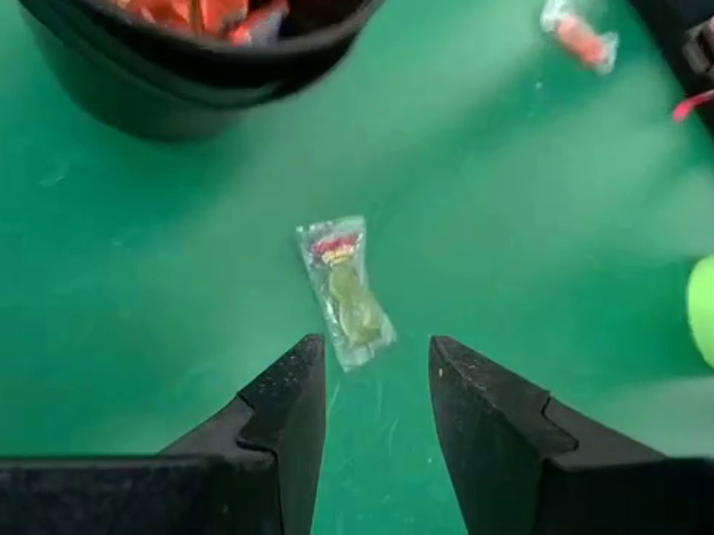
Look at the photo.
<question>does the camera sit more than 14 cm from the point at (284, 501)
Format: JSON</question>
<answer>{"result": false}</answer>
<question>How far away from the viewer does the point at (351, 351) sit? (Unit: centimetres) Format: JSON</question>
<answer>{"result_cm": 26.9}</answer>
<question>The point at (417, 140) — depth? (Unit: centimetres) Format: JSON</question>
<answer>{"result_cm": 31.5}</answer>
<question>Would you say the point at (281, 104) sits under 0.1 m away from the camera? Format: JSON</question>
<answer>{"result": false}</answer>
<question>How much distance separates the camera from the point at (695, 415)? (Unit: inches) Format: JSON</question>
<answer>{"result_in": 16.5}</answer>
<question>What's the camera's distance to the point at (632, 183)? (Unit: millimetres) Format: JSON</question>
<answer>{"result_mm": 424}</answer>
